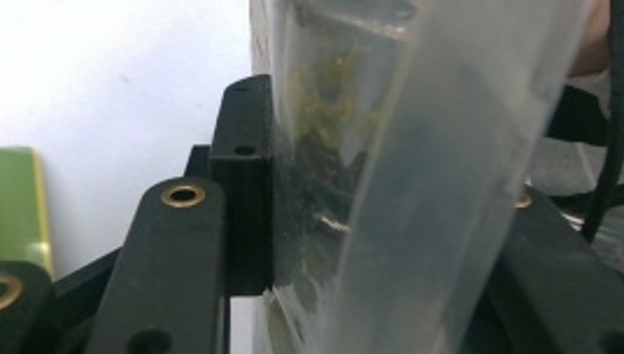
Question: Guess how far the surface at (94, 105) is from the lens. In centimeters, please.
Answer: 27.8 cm

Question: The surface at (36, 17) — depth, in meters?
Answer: 0.329 m

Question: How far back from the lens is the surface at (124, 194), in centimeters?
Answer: 23.7 cm

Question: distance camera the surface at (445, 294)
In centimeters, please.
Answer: 6.9 cm

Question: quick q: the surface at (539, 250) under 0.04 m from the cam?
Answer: no

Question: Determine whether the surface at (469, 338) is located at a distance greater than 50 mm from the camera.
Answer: yes

